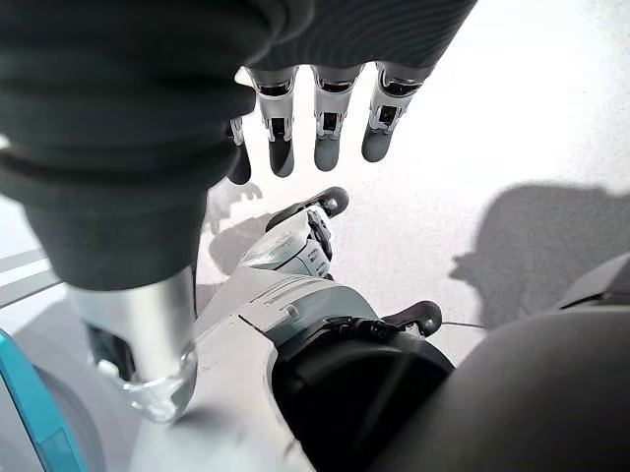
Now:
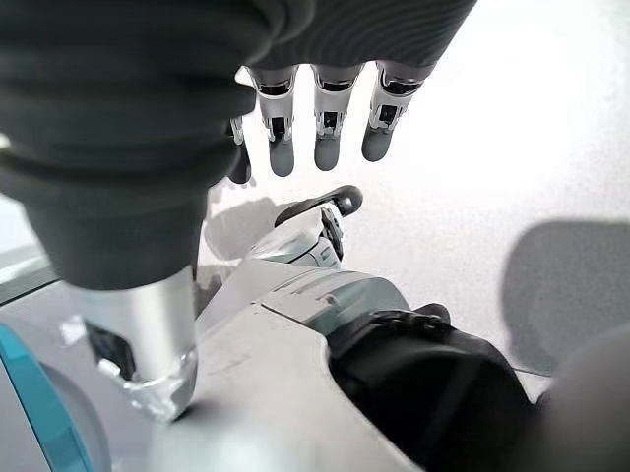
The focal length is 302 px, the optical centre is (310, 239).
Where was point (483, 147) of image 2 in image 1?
[463, 144]
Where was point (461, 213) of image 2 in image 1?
[445, 210]
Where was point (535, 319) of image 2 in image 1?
[526, 312]
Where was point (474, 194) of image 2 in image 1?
[457, 190]
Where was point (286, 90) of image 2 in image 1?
on the gripper
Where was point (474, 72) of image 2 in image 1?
[449, 72]
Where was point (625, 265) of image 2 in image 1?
[612, 254]
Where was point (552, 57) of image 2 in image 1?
[523, 54]
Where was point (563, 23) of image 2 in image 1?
[531, 21]
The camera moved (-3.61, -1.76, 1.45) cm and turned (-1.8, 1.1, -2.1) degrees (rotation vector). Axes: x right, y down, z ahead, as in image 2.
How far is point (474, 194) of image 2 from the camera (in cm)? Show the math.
Match in image 1: (457, 190)
Lens distortion: small
Corrected for the turn = (457, 190) rotated by (1.8, -1.1, 2.1) degrees = (453, 186)
Shift in x = 453 - 474 = -21 px
Pixels from centre = 453 - 310 = 143 px
Depth = (focal length * move right - pixels from centre * move ahead) / shift = (302 * (-3.61) - 143 * 1.45) / (-21) = (-1090.22 - 207.35) / (-21) = -1297.57 / (-21) = 61.8 cm
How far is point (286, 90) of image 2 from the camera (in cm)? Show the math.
Match in image 1: it moves with the camera, so can't triangulate
Depth by eye ~ 12.2 cm
